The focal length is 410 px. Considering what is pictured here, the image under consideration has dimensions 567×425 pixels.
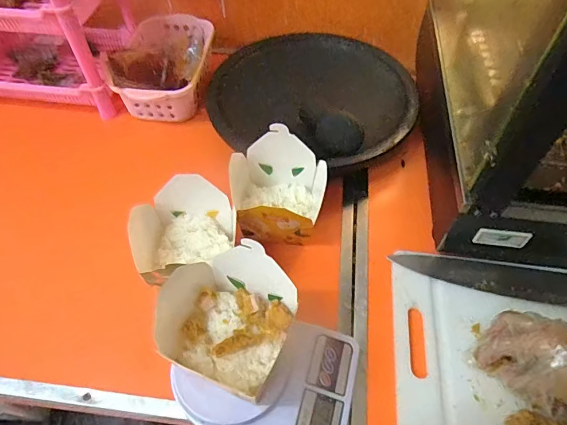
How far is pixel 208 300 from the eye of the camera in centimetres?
43.7

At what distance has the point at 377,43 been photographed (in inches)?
36.03

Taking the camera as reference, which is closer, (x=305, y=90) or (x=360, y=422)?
(x=360, y=422)

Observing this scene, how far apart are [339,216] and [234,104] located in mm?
278

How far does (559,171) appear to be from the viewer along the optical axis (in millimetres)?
482

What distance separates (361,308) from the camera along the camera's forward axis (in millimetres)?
520

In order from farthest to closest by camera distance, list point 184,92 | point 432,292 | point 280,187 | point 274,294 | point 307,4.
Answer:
point 307,4
point 184,92
point 280,187
point 432,292
point 274,294

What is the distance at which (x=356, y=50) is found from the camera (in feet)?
2.513

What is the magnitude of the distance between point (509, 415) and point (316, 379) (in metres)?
0.211

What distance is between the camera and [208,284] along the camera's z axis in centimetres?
44.1

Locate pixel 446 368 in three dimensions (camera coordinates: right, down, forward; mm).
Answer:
(189, 181, 473)

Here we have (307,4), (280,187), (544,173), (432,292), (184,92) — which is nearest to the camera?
(544,173)

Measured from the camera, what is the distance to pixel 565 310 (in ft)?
1.666

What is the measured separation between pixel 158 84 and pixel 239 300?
456mm

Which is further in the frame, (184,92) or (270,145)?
(184,92)

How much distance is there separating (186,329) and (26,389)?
0.212 metres

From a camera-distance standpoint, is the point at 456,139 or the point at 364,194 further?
the point at 364,194

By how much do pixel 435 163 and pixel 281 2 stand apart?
1.802 feet

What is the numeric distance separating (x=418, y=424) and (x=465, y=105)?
39.4 cm

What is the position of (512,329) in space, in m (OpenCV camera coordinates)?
(0.248, 0.126, 0.442)

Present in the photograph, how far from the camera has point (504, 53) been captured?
520mm

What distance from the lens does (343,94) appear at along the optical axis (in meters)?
0.725

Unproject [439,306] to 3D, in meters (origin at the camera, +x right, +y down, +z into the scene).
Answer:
(0.199, 0.120, 0.518)
